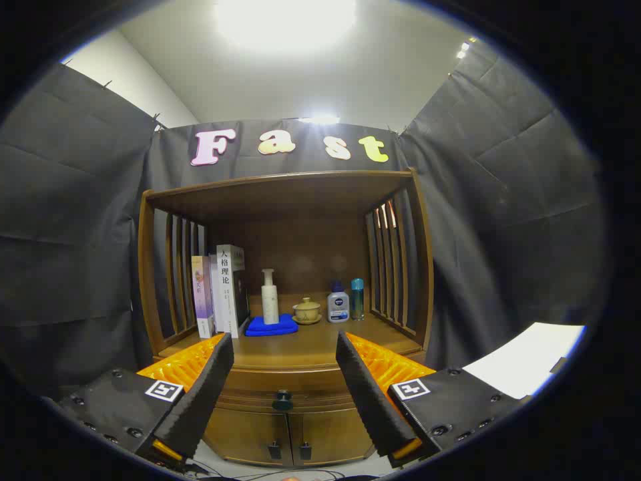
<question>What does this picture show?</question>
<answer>It shows a gripper's view of a wooden cabinet holding books, bottles, a lidded cup and a blue cloth, with black sheets hung around it.</answer>
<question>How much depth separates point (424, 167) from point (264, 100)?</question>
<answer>Around 40 centimetres deeper.</answer>
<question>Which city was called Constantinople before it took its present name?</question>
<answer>Istanbul was formerly called Constantinople.</answer>
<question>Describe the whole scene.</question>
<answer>A wooden cabinet with an open shelf stands in front of black hanging sheets, under a bright ceiling light. Books, a folded blue cloth, a few bottles and a small lidded cup sit on the shelf, and colourful letters hang above it. Two gripper jaws with orange parts reach in from the bottom of the view.</answer>
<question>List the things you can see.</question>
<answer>Wooden cabinet, books, bottles, lidded cup, blue cloth, colourful letters, black curtains, white sheet, gripper jaws.</answer>
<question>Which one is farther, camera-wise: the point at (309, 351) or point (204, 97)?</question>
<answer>That would be point (204, 97).</answer>
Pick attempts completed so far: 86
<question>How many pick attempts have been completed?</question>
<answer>86 pick attempts have been completed.</answer>
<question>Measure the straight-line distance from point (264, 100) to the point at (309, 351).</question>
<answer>Estimated: 242 centimetres.</answer>
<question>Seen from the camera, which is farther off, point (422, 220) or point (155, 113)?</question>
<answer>Farther: point (155, 113)</answer>
